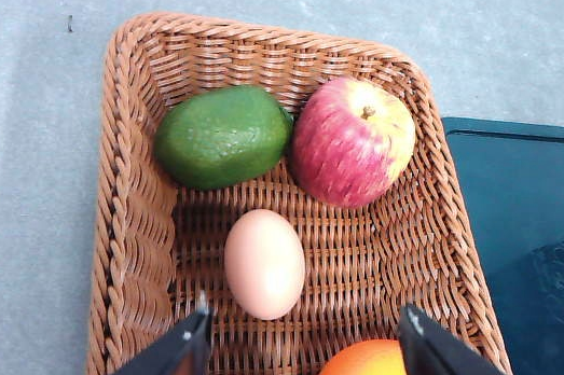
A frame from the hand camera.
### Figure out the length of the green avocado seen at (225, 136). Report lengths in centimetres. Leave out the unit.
7.9

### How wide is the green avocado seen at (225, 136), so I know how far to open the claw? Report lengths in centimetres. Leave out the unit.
5.3

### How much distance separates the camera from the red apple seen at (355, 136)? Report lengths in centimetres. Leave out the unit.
26.5

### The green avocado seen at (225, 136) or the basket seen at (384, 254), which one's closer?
green avocado

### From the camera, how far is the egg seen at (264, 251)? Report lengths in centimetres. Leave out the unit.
25.4

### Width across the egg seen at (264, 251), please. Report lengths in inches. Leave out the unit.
1.7

